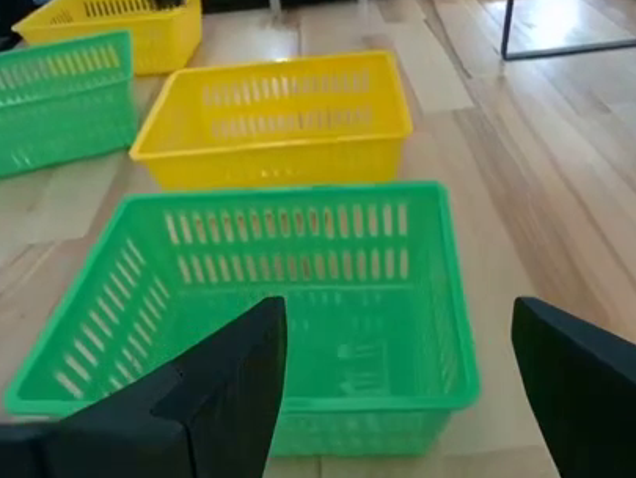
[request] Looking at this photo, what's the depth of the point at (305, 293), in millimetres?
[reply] About 266 millimetres.
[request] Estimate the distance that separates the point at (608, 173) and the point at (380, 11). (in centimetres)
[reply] That's roughly 35.8 centimetres.
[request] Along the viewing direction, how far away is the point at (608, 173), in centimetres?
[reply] I'd estimate 31.2 centimetres.
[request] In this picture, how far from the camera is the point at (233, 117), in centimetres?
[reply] The camera is 37.7 centimetres from the point at (233, 117).
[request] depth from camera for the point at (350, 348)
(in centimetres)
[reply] The point at (350, 348) sits about 23.8 centimetres away.
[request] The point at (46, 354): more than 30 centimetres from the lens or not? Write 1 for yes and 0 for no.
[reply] 0
